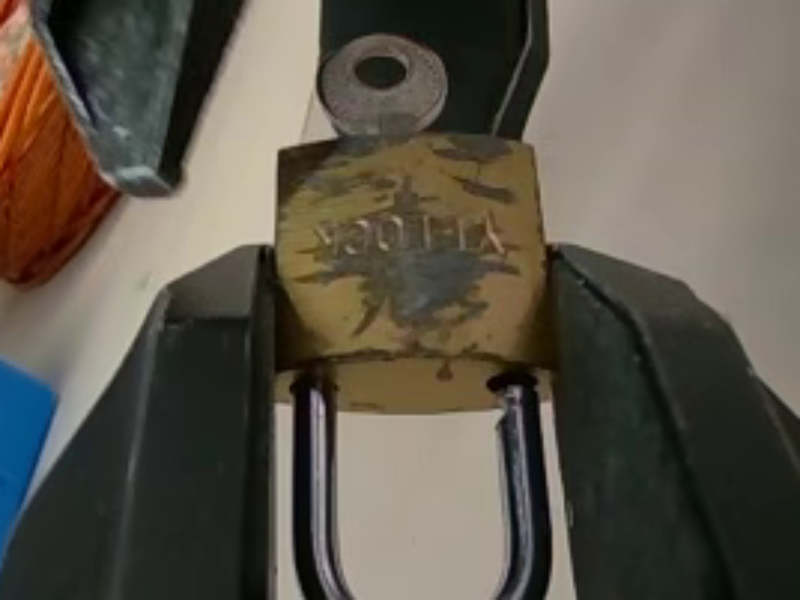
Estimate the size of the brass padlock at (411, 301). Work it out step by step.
Real size: about 2.3 cm
Edges: (406, 138), (415, 413)
Size in pixels = sqrt((415 - 406)^2 + (413 - 138)^2) = 275 px
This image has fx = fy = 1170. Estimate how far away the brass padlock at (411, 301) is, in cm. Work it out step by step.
Depth = focal length * real size / size in pixels = 1170 * 2.3 / 275 = 9.8 cm
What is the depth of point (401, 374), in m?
0.095
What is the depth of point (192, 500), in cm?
6.7
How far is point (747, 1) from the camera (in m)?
0.237
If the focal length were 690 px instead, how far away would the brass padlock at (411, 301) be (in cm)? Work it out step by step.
Depth = focal length * real size / size in pixels = 690 * 2.3 / 275 = 5.8 cm
